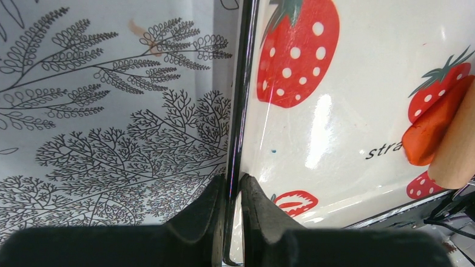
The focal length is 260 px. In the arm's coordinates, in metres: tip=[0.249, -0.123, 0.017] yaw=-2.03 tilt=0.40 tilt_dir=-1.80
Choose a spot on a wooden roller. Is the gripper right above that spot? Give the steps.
Wooden roller: at (468, 145)
Going straight down, the gripper lands at: (235, 181)
Error right in the picture ≈ 0.190 m
Error up in the picture ≈ -0.023 m (measured in the arm's xy plane; from this camera angle, the point appears above the landing spot)
Picture right, in the arm's axes = (cos(yaw), sin(yaw)) = (cos(-2.03), sin(-2.03)) = (-0.443, -0.896)
Picture up, in the arm's axes = (-sin(yaw), cos(yaw)) = (0.896, -0.443)
Move = error right · picture right + error up · picture up = 0.190 · (-0.443, -0.896) + (-0.023) · (0.896, -0.443) = (-0.105, -0.160) m
New position = tip + move = (0.249, -0.123) + (-0.105, -0.160) = (0.144, -0.283) m
Distance to move = √((-0.105)² + (-0.160)²) = 0.191 m
Lined up (within 0.02 m)? 0.191 ≥ 0.02, so no
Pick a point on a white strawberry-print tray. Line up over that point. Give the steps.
White strawberry-print tray: at (358, 60)
Going straight down, the gripper lands at: (235, 181)
Error right in the picture ≈ 0.070 m
Error up in the picture ≈ 0.057 m
Picture right, in the arm's axes = (cos(yaw), sin(yaw)) = (cos(-2.03), sin(-2.03)) = (-0.443, -0.896)
Picture up, in the arm's axes = (-sin(yaw), cos(yaw)) = (0.896, -0.443)
Move = error right · picture right + error up · picture up = 0.070 · (-0.443, -0.896) + 0.057 · (0.896, -0.443) = (0.020, -0.088) m
New position = tip + move = (0.249, -0.123) + (0.020, -0.088) = (0.269, -0.211) m
Distance to move = √(0.020² + (-0.088)²) = 0.090 m
Lined up before moving (within 0.02 m)? 0.090 ≥ 0.02, so no
